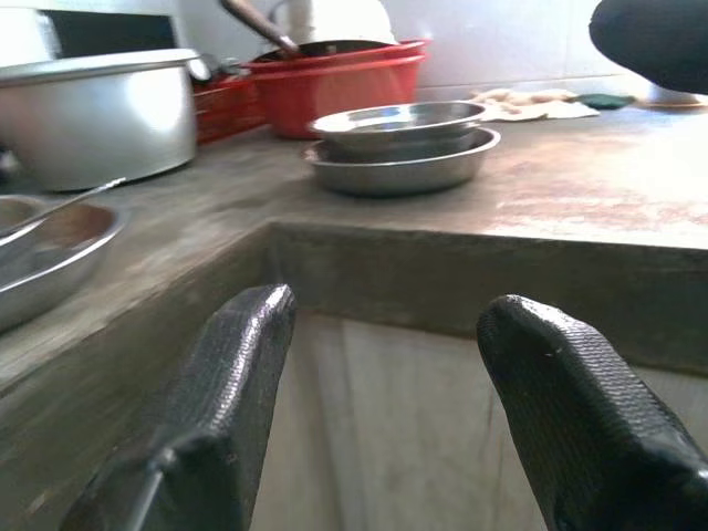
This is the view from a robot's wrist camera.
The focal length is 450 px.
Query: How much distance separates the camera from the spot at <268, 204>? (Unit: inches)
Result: About 14.8 in.
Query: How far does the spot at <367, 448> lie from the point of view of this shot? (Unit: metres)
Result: Estimated at 0.452 m.
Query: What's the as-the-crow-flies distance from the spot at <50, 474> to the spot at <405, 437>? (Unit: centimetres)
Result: 29.4 cm
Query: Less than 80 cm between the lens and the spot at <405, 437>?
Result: Yes.
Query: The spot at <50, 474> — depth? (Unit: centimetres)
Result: Roughly 20.1 cm from the viewpoint.
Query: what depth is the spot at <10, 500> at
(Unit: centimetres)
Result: Its depth is about 18.7 cm.
